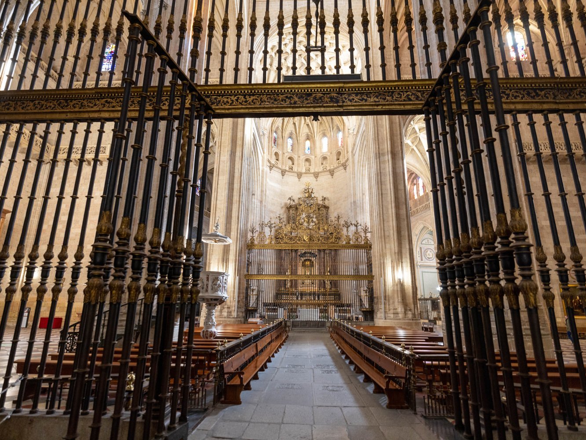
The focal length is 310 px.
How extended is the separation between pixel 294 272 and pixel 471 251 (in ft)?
62.4

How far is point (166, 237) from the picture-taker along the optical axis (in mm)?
2292

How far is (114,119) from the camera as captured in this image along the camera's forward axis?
116 inches

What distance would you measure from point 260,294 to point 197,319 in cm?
639

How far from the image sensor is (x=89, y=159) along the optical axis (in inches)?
555

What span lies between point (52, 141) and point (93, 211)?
5.02 meters

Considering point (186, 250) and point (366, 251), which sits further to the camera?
point (366, 251)

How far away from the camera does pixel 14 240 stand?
1303 cm

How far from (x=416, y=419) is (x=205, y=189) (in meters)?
2.93

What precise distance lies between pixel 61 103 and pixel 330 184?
2483 cm

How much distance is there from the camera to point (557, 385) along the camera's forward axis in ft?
12.5

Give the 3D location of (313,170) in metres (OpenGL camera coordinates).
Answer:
(1.82, 4.48, -28.13)

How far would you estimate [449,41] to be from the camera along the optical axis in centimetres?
680

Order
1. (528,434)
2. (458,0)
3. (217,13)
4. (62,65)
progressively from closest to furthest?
(528,434)
(62,65)
(458,0)
(217,13)

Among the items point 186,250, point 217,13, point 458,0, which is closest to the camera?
point 186,250

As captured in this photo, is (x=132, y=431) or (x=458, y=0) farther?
(x=458, y=0)

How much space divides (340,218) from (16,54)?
22.4 m

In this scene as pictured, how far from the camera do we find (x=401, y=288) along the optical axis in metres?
12.2

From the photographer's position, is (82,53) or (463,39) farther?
(82,53)

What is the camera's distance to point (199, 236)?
2.71m

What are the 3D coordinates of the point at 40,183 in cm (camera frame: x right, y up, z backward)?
(-1112, 161, -1384)

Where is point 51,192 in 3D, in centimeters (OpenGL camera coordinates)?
(-1029, 119, -1341)

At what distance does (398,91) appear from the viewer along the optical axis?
2923mm
